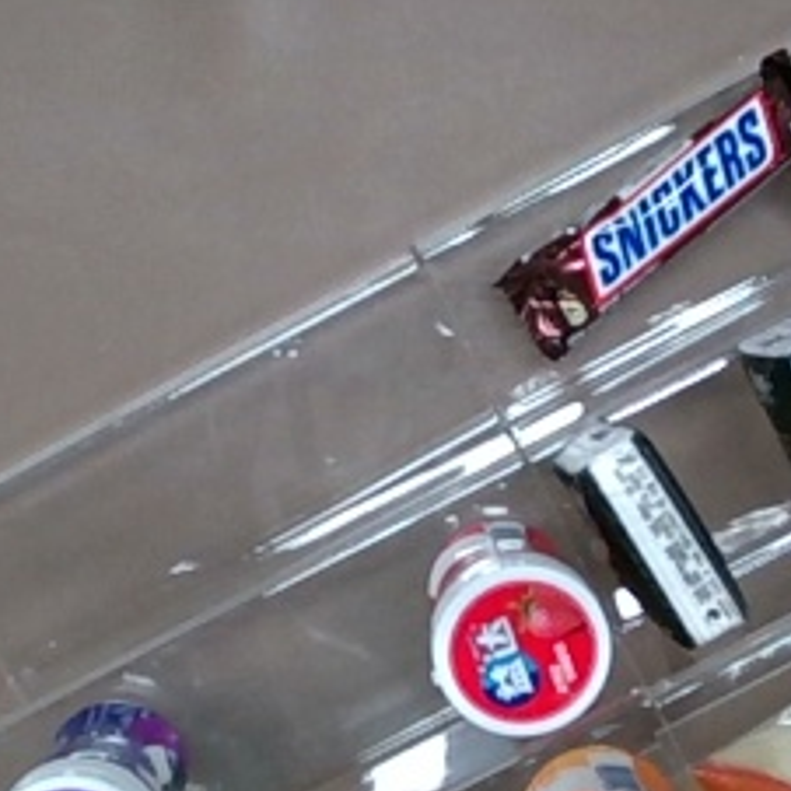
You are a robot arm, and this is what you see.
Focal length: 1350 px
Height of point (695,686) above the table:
142mm.
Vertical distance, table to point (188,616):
0mm.
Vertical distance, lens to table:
563mm.
